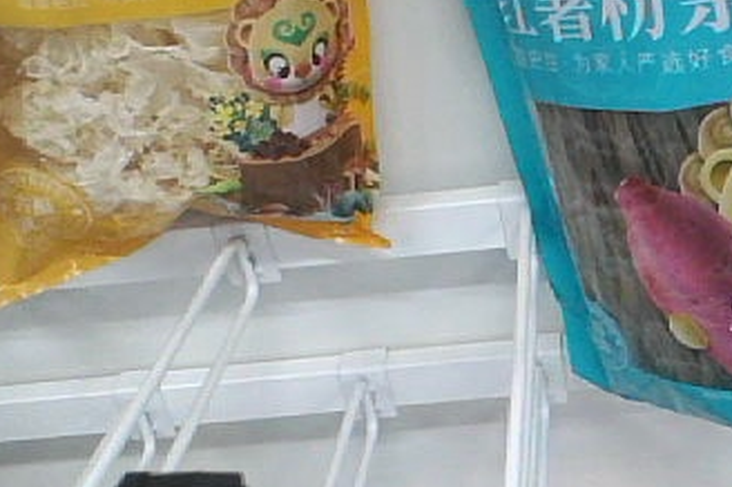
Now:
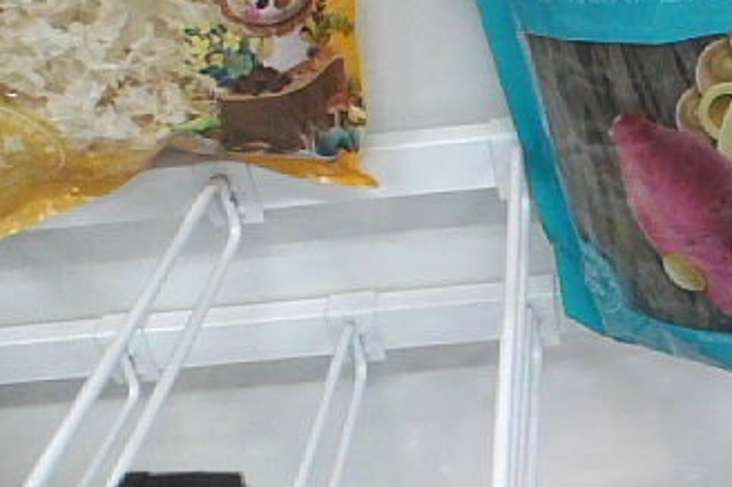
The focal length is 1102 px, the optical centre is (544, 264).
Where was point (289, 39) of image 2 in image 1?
[308, 106]
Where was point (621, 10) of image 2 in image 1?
[626, 80]
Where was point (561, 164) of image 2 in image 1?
[568, 225]
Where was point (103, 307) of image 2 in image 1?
[123, 364]
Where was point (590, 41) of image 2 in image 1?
[596, 108]
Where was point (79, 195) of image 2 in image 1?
[103, 255]
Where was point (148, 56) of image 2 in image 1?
[174, 124]
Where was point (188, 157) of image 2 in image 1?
[209, 219]
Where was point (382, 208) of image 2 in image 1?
[395, 268]
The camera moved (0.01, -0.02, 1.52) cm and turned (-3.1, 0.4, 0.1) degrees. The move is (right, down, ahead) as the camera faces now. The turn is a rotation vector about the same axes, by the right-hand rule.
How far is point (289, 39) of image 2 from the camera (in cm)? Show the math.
Match in image 1: (308, 106)
Lens distortion: small
Without the rotation = (308, 106) rotated by (3.1, -0.4, -0.1) degrees = (297, 45)
Disparity in x = 297 − 289 = 8 px, too small to triangulate
Estimated depth ≈ 45.7 cm
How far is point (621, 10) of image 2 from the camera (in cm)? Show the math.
Match in image 1: (626, 80)
Lens distortion: small
Without the rotation = (626, 80) rotated by (3.1, -0.4, -0.1) degrees = (619, 18)
Disparity in y = 18 − 10 = 8 px, too small to triangulate
Estimated depth ≈ 39.3 cm
